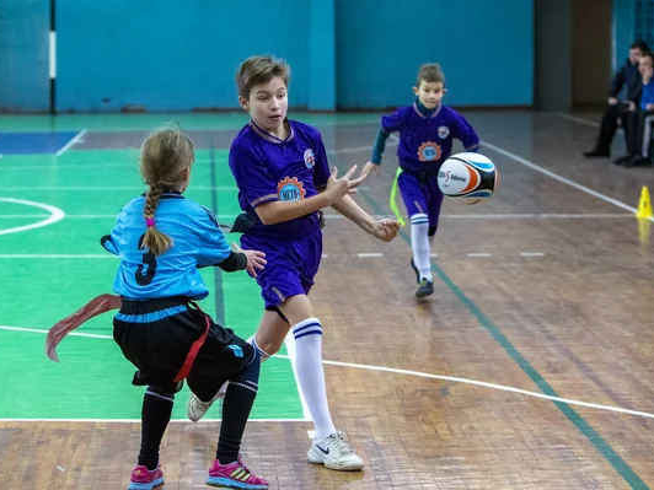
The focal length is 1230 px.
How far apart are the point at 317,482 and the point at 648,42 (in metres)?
19.8

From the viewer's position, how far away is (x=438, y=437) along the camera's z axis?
18.5 feet

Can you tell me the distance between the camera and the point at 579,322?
8020mm

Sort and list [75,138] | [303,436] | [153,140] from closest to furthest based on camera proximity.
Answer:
[153,140], [303,436], [75,138]

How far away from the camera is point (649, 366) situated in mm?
6917

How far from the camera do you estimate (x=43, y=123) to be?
2392 centimetres

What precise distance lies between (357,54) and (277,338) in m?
21.6

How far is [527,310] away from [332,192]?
360 cm

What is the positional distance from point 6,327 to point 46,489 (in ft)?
10.4

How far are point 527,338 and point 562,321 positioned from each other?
55cm

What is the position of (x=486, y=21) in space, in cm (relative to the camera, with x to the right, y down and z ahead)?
(347, -488, 2690)

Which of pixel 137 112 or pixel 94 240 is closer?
pixel 94 240

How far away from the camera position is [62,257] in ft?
34.2

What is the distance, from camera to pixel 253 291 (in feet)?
30.0

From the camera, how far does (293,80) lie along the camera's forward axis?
87.4ft

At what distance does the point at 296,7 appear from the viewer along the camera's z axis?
26413mm

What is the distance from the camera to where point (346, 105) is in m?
27.0

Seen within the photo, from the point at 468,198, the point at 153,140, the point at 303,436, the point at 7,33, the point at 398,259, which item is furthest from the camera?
the point at 7,33

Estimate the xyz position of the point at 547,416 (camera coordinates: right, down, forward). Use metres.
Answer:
(1.06, 0.83, 5.95)

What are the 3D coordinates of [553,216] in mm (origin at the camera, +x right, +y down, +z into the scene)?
(2335, -291, 12716)

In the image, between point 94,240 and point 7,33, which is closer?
point 94,240

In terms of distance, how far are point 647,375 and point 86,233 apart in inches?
253

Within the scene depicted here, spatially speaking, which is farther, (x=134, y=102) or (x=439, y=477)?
(x=134, y=102)
